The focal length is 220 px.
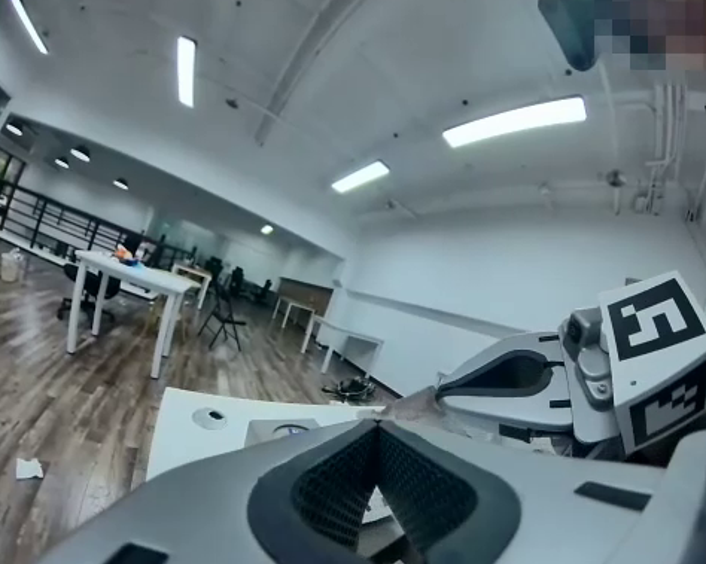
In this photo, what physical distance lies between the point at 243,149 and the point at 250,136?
1.006 feet

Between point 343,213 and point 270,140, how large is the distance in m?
2.08

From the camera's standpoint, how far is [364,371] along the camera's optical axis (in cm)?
379.5

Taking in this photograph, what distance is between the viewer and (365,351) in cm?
392.6

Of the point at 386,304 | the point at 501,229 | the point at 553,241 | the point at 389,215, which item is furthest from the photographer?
the point at 389,215

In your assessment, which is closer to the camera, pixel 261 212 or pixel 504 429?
pixel 504 429

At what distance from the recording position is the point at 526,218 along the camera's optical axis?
2.40 metres

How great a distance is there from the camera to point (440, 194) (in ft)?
10.56

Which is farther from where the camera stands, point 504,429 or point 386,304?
point 386,304

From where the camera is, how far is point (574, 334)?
4.41 inches

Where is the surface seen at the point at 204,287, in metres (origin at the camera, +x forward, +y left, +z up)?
(4.188, 2.984, -0.057)

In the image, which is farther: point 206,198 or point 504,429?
point 206,198

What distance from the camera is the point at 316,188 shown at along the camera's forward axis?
4634 mm

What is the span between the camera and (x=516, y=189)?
228.4cm

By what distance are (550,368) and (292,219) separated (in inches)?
185.55

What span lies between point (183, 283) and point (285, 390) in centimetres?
142.2

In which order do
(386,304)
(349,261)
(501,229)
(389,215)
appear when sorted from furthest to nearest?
1. (349,261)
2. (389,215)
3. (386,304)
4. (501,229)

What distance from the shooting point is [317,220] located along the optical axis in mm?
4716

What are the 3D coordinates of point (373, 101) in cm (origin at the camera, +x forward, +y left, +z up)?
(243.0, -19.9, 222.2)

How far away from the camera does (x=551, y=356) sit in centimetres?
12.7

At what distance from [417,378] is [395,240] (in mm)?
2565

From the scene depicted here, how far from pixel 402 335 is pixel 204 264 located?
501.2 cm

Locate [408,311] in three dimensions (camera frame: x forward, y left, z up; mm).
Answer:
(3522, -896, -472)
